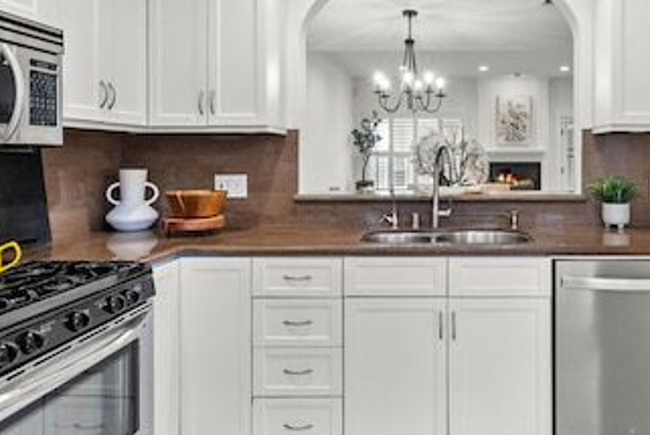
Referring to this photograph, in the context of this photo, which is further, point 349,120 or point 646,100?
point 349,120

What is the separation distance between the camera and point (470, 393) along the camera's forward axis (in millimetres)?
2671

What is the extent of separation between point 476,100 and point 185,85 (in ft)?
27.0

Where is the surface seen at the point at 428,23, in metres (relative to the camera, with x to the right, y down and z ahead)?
(1.06, -2.00, 6.80)

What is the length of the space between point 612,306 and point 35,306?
194 centimetres

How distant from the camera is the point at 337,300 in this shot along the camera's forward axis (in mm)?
2741

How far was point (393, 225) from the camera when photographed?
333 cm

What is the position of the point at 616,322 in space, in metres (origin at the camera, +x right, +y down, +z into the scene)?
(1.13, 0.41, 2.52)

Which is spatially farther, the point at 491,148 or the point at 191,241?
the point at 491,148

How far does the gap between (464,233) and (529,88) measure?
25.9 feet

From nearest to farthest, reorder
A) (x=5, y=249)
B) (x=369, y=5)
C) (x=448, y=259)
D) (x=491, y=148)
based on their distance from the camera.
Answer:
(x=5, y=249) → (x=448, y=259) → (x=369, y=5) → (x=491, y=148)

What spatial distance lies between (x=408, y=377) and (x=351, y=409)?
10.1 inches

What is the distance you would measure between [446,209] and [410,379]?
952 millimetres

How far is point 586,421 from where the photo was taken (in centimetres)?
258

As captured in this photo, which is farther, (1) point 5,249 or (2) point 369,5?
(2) point 369,5

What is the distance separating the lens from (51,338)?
1813 millimetres

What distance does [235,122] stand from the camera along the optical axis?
3.15 metres

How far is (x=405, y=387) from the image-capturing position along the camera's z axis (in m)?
2.71

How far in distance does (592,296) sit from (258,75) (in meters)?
1.73

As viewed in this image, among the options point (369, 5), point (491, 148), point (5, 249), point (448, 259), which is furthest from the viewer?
point (491, 148)

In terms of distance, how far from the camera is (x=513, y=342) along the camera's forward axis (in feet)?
8.61

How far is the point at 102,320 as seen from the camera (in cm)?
206

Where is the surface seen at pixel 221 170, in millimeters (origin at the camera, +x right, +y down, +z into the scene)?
(-491, -238, 3499)
